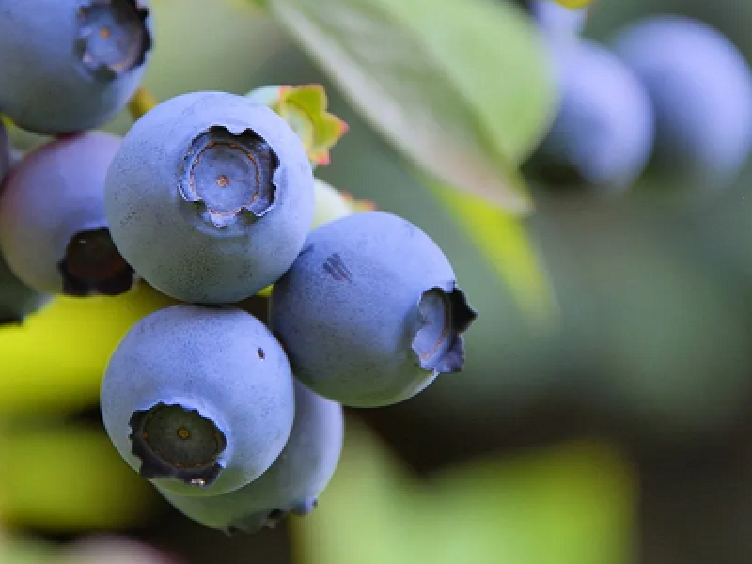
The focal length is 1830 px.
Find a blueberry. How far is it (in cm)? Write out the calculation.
Position in the image: (209, 198)
Endpoints: (183, 299), (235, 96)
Size in the image = √((235 − 183)² + (299 − 96)²) = 210 px
Real size ≈ 1.6 cm
Depth = focal length × real size / size in the image = 1830 × 1.6 / 210 = 13.9 cm
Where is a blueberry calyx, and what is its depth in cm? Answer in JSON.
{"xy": [230, 175], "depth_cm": 14.0}
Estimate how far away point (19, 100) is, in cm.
15.8
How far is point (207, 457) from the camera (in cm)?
14.4
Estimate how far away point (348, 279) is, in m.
0.148
